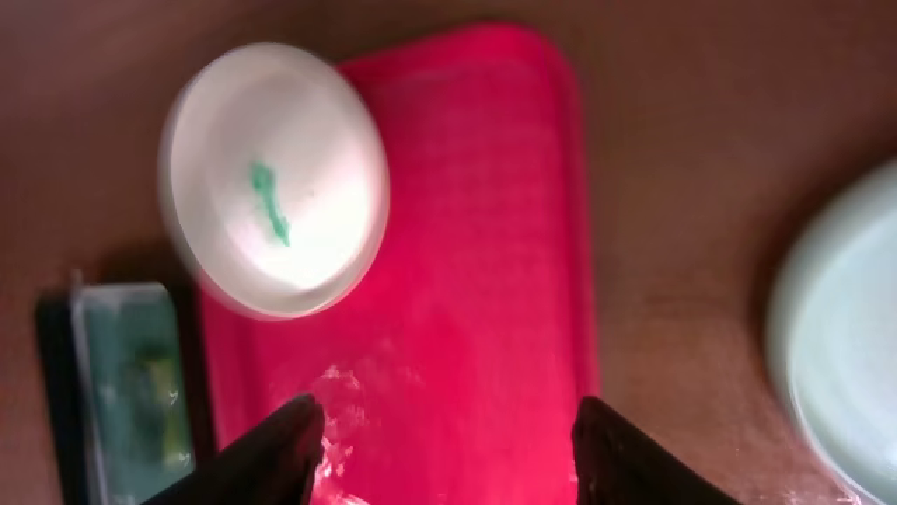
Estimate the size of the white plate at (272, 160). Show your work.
Real size ≈ 19.4 cm
Opposite edges: (185, 90), (365, 270)
Size in the image = √((365 - 185)² + (270 - 90)²) = 255 px
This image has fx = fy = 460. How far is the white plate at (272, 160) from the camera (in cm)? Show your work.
Depth = focal length × real size / size in the image = 460 × 19.4 / 255 = 35.0 cm
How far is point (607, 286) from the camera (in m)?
0.27
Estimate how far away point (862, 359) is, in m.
0.23
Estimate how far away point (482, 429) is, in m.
0.30
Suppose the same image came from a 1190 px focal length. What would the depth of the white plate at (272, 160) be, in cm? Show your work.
Depth = focal length × real size / size in the image = 1190 × 19.4 / 255 = 90.5 cm
